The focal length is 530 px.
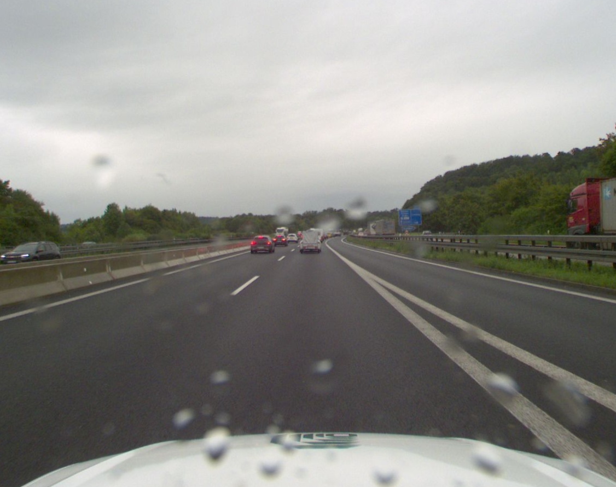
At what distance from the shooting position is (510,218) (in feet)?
222

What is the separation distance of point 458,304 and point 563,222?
163 ft

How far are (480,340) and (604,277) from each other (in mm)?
8617

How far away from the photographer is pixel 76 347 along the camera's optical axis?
740 centimetres

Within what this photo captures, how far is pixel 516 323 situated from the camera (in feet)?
29.1

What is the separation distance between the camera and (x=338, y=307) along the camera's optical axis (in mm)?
11030

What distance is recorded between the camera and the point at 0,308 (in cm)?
1164

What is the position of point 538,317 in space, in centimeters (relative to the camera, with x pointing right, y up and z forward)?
(409, -129, 948)

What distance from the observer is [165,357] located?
6710 mm

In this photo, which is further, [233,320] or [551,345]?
[233,320]

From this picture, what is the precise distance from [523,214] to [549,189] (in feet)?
13.4

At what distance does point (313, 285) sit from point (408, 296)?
3748 mm

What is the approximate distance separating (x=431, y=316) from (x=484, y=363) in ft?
11.4

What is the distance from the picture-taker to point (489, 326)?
28.0ft

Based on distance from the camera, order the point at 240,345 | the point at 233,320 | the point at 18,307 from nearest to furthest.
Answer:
the point at 240,345
the point at 233,320
the point at 18,307

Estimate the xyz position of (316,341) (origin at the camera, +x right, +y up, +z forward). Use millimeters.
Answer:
(115, -1362, 7512)

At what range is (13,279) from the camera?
492 inches

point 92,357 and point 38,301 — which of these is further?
point 38,301

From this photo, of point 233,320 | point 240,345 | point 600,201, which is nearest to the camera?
point 240,345

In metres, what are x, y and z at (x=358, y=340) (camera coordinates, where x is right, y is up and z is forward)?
(0.72, -1.36, 7.60)

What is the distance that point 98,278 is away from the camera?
17.1 metres

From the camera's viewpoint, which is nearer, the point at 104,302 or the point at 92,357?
the point at 92,357

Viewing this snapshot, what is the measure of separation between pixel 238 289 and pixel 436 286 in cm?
553
